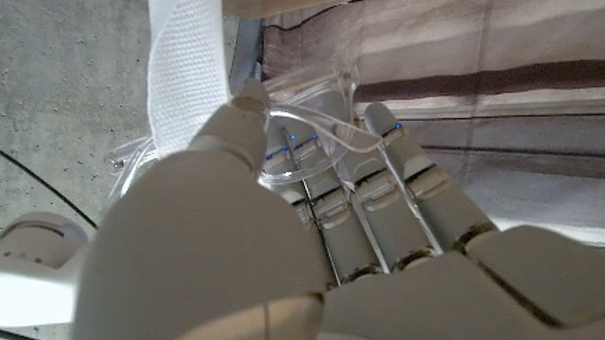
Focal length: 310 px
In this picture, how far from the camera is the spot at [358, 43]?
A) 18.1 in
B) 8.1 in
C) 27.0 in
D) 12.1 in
C
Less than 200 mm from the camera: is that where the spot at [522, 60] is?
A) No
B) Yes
A
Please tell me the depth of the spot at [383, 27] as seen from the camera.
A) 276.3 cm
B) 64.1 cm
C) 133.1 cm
B
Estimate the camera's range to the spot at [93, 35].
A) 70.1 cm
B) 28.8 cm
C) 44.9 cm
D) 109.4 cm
A
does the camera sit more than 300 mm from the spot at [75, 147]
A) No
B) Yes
B
